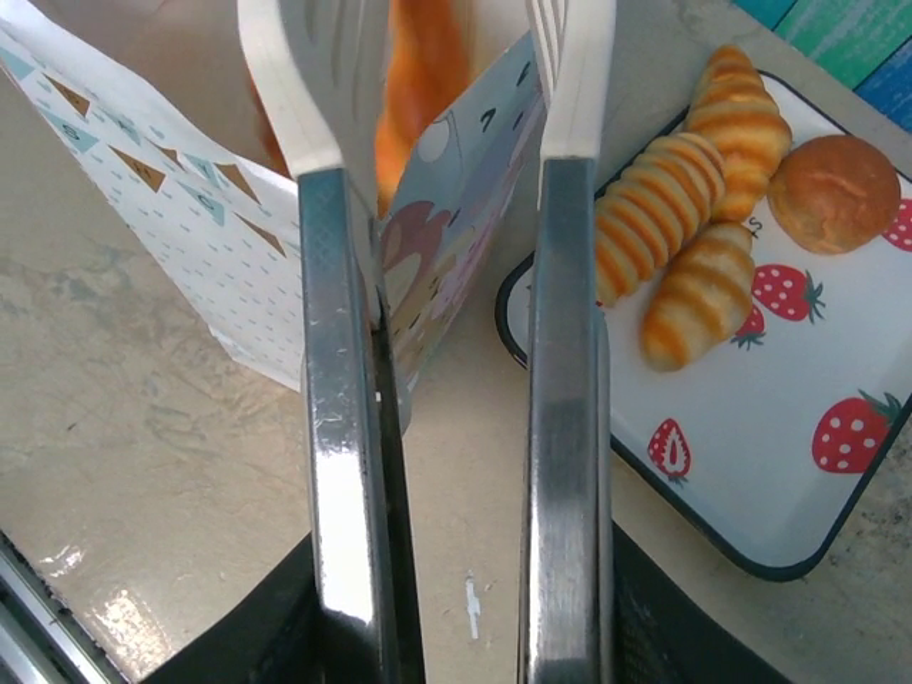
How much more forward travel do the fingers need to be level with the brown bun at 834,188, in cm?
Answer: Roughly 34.4 cm.
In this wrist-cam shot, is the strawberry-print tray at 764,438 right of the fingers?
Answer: yes
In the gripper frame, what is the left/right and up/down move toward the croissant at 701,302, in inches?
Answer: To line the gripper up with the croissant at 701,302 in its own frame, it should move 6.2 in to the right and 3.1 in down.
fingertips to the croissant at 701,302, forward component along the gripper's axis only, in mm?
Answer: Approx. 273 mm.
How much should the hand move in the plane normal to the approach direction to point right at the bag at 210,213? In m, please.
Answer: To line the gripper up with the bag at 210,213 in its own frame, it should move 0.070 m to the left and 0.033 m up.
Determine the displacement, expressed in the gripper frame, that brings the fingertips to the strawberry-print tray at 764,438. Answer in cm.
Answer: It's 20.8 cm to the right, 16.5 cm down and 24.0 cm forward in the gripper's frame.
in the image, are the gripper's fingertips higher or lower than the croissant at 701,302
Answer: In the image, the gripper's fingertips appear lower than the croissant at 701,302.
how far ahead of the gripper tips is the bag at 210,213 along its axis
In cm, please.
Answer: Looks like 8.0 cm.
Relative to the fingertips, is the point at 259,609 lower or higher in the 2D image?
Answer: In the 2D image, the point at 259,609 appears lower than the fingertips.
